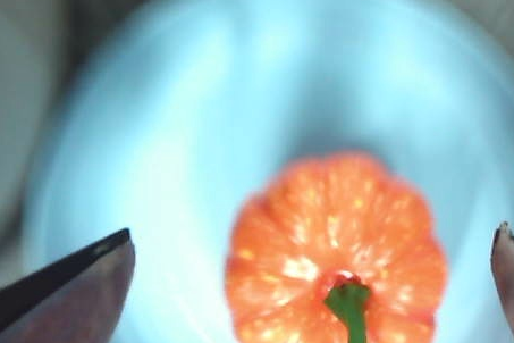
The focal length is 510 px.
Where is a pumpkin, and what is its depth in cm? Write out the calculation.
Pixel: (335, 265)
Endpoints: (225, 261), (447, 276)
Size in pixels = √((447 − 225)² + (276 − 261)²) = 223 px
Actual size ≈ 7.1 cm
Distance from the camera = focal length × actual size / size in pixels = 510 × 7.1 / 223 = 16.2 cm
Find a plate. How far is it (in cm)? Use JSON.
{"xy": [171, 100], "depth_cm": 21.5}
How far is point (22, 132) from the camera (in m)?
0.18
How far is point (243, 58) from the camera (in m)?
0.21
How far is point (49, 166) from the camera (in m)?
0.20
